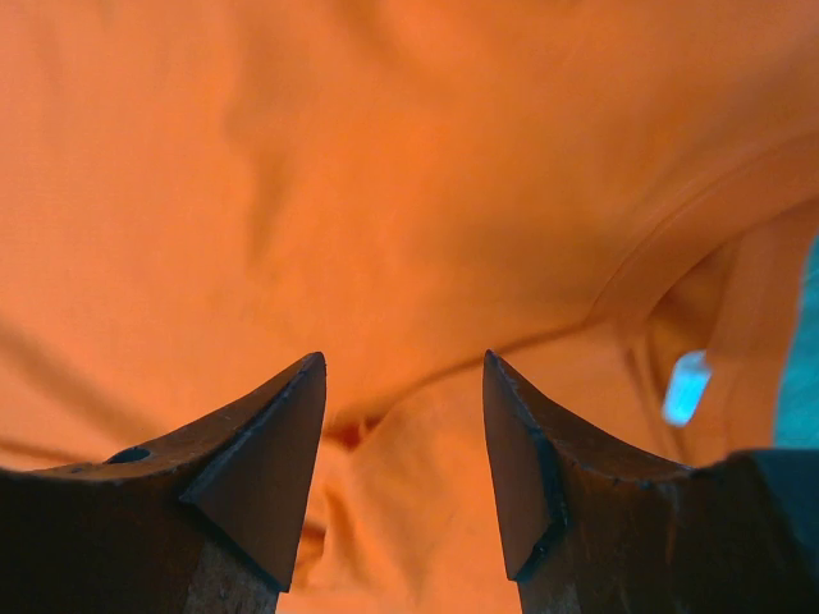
<question>How far would the fingers have to move in a straight line to touch the orange cloth @ (399, 188)?
A) 8 cm
B) 54 cm
C) 28 cm
D) 15 cm</question>
<answer>A)</answer>
